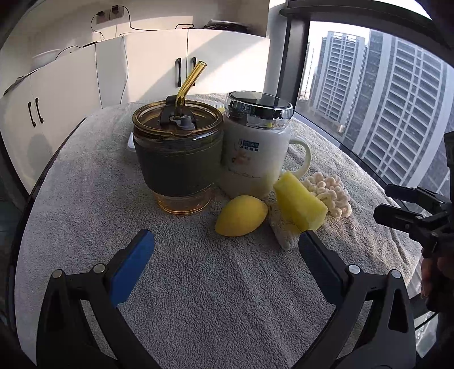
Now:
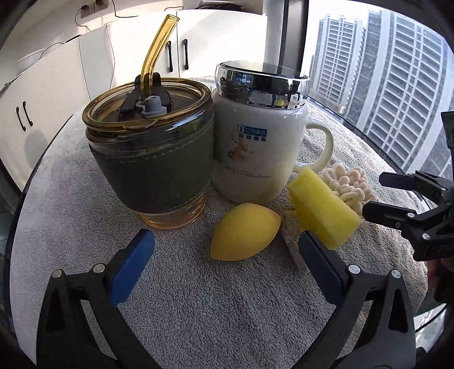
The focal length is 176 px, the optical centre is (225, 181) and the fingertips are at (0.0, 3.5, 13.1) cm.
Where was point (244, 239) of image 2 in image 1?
[240, 221]
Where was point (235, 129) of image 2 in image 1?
[237, 141]
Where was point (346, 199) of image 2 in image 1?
[322, 198]
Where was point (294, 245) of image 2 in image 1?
[278, 228]
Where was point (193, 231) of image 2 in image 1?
[201, 217]
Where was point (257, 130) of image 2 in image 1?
[252, 143]
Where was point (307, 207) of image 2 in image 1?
[288, 201]
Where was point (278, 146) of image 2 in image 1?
[267, 155]
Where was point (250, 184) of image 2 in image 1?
[246, 182]
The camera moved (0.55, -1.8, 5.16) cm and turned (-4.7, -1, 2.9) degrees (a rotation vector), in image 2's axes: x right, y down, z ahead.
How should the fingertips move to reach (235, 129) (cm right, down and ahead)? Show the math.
Match in image 1: (237, 141)
Lens distortion: small
With the camera's turn undone = (237, 141) rotated by (4.7, 1, -2.9) degrees = (238, 125)
Disparity in y = 125 − 129 = -4 px, too small to triangulate
Estimated depth ≈ 11.7 cm
Right of the camera = (x − centre x) × depth / focal length = (235 − 225) × 11.7 / 176 = 0.7 cm
Down from the camera = (y − centre y) × depth / focal length = (129 − 181) × 11.7 / 176 = -3.5 cm
Offset = (right, down, depth) − fingertips = (0.7, -3.5, 11.7) − (0.0, 3.5, 13.1) = (0.7, -7.0, -1.4) cm
Would the fingertips close on that exact spot? no
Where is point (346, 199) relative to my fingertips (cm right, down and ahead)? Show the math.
Match in image 1: (322, 198)
Lens distortion: too large to triangulate
Estimated depth ≈ 14.1 cm
Right of the camera ≈ 11.8 cm
Down from the camera ≈ 1.8 cm
Offset = (right, down, depth) − fingertips = (11.8, 1.8, 14.1) − (0.0, 3.5, 13.1) = (11.8, -1.7, 1.0) cm
Would the fingertips close on that exact spot? no
